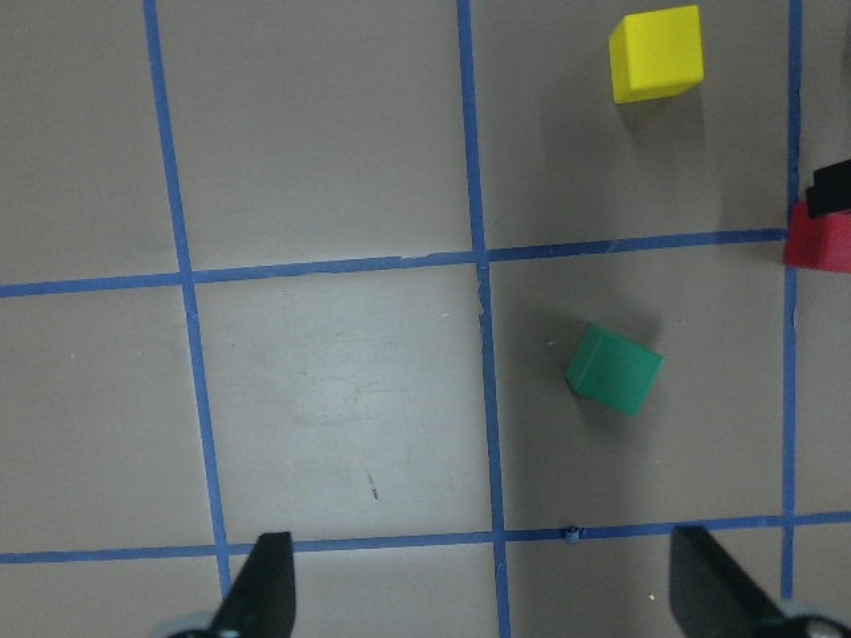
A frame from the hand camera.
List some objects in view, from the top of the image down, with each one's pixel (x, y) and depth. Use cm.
- yellow cube: [657, 53]; 41.7 cm
- red cube: [823, 242]; 43.4 cm
- green cube: [608, 367]; 44.9 cm

